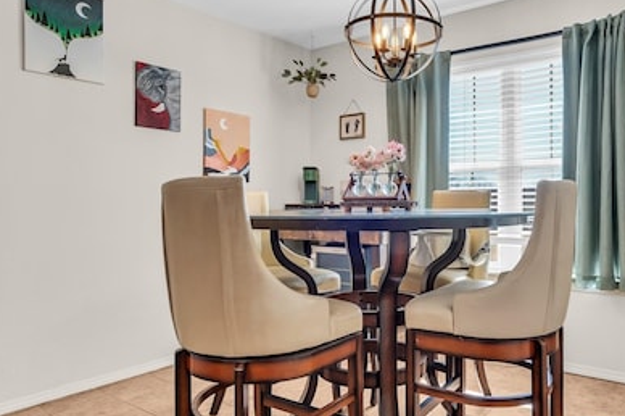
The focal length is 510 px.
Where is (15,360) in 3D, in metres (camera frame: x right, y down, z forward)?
(-1.54, 0.80, 2.91)

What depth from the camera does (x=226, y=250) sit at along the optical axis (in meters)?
1.43

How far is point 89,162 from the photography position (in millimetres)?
3227

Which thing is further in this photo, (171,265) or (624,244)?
(624,244)

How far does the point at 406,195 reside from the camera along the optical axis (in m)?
2.32

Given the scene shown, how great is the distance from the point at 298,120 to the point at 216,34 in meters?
1.02

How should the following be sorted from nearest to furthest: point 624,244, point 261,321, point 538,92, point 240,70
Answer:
1. point 261,321
2. point 624,244
3. point 538,92
4. point 240,70

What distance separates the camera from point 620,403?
2.52 m

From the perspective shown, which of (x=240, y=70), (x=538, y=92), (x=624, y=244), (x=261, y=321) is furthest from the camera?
(x=240, y=70)

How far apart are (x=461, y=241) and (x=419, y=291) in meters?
0.63

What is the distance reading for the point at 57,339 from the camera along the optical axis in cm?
307

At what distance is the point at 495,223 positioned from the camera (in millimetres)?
1650

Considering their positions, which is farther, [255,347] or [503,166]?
[503,166]

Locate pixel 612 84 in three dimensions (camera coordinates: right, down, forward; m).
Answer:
(1.75, -0.72, 2.78)

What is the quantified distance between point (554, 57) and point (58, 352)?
3.48 m

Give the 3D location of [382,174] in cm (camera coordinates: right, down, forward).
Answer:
(34, -16, 238)

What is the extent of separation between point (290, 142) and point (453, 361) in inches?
107

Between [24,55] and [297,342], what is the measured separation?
2385 mm

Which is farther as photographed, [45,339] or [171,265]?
[45,339]

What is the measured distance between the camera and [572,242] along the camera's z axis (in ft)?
5.29

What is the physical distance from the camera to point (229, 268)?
4.71 feet

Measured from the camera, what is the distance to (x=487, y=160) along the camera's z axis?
3522mm

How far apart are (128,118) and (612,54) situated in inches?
118
